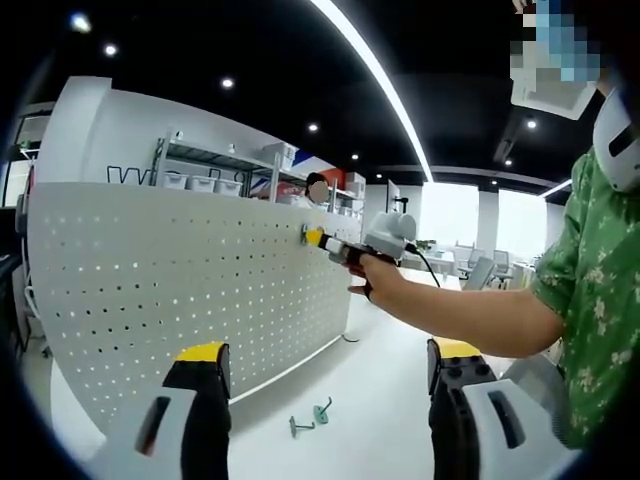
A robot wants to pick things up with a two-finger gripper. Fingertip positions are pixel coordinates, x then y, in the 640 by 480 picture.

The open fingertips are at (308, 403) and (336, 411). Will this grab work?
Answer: Yes

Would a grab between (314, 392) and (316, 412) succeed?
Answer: No

